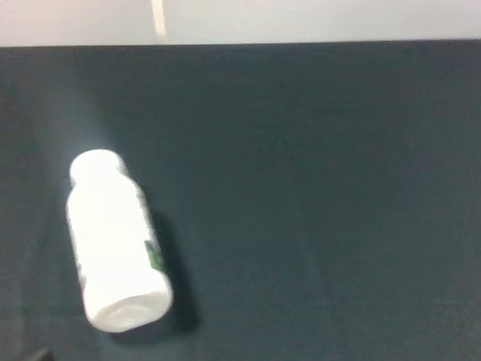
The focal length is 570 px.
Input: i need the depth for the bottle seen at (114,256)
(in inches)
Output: About 15.6 in from the camera.
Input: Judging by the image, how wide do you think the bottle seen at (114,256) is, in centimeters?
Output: Probably around 5.9 cm.
